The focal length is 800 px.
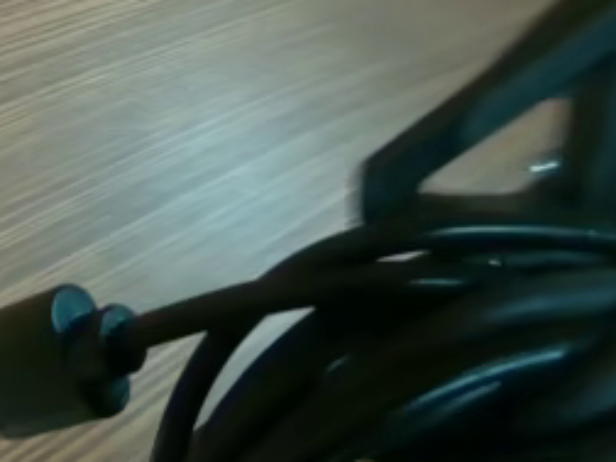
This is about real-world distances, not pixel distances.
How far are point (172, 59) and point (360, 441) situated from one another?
0.974ft

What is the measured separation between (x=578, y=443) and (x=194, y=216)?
0.280 metres

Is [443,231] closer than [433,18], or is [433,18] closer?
[443,231]

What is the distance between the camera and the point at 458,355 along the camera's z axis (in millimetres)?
74

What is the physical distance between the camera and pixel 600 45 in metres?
0.163

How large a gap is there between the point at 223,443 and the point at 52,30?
0.271 m

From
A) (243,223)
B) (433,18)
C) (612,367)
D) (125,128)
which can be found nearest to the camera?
(612,367)

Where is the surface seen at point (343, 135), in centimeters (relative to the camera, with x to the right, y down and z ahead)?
(1.6, -4.8, 40.9)

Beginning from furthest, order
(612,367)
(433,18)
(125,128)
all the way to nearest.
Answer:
(433,18), (125,128), (612,367)

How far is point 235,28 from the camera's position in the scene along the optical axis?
37.5 centimetres

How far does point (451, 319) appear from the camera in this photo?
0.076 metres

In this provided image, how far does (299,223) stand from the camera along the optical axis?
380mm

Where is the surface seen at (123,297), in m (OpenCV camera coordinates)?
(-0.075, 0.027, 0.313)

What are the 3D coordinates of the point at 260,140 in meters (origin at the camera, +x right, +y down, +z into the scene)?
(-0.023, -0.042, 0.373)

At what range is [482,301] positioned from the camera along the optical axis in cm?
7.6

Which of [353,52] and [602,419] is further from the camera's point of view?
[353,52]

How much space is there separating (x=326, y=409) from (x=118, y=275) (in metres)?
0.250

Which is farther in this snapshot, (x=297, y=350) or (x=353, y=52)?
(x=353, y=52)

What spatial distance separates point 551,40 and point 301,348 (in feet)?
0.339

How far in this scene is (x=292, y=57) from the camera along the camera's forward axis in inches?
15.56

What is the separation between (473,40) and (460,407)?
17.57 inches

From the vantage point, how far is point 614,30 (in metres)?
0.163

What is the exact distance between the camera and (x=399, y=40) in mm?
449
